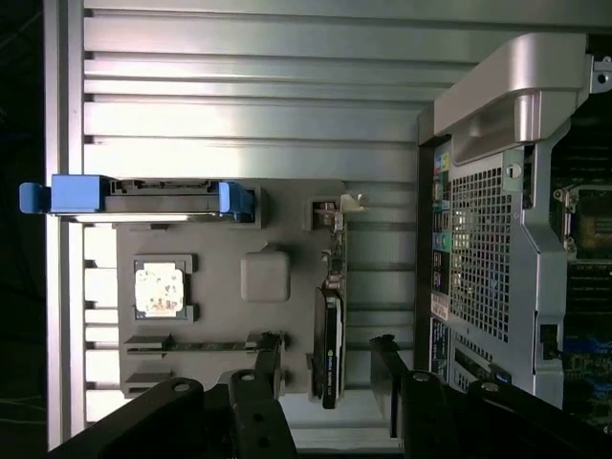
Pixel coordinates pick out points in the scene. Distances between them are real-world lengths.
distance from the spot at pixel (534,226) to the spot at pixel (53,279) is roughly 0.409 m
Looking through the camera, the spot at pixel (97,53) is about 0.360 m away.
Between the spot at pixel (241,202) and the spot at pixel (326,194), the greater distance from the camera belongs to the spot at pixel (326,194).
